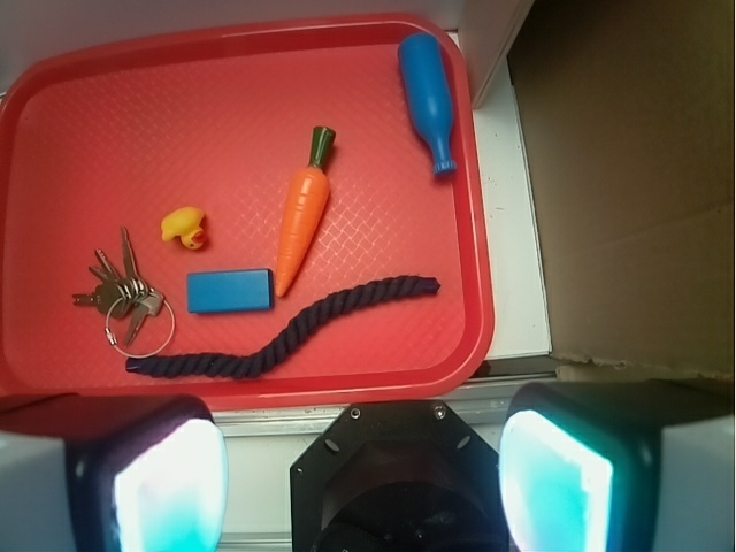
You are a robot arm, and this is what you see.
true width of the blue bottle seen at (429,97):
0.032 m
the yellow duck seen at (183,228) real width:
0.030 m
width (the blue block seen at (230,289)):
0.029 m
the blue block seen at (230,289) end-to-end length:
0.063 m
range to the red tray seen at (70,127):
0.303 m
sensor-to-orange toy carrot seen at (301,213) distance:
0.272 m
